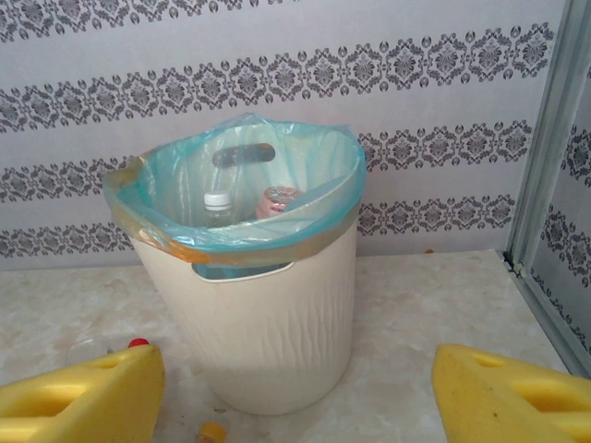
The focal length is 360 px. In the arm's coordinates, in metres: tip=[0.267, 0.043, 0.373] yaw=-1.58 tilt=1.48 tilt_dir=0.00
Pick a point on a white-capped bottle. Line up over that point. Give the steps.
White-capped bottle: pixel (218, 205)
Where the gripper would land: below the image
Offset right in the image: about -0.103 m
Offset up in the image: about 0.309 m
Image right, in the arm's axes = (cos(yaw), sin(yaw)) = (cos(-1.58), sin(-1.58)) = (-0.009, -1.000)
Image up, in the arm's axes = (-sin(yaw), cos(yaw)) = (1.000, -0.009)
Move = offset right * image right + offset up * image up = -0.103 * (-0.009, -1.000) + 0.309 * (1.000, -0.009) = (0.310, 0.100) m
New position = tip + move = (0.267, 0.043) + (0.310, 0.100) = (0.577, 0.143) m
Length of the move = sqrt(0.310^2 + 0.100^2) = 0.326 m
Lined up to begin with (within 0.02 m)? 0.326 >= 0.02, so no
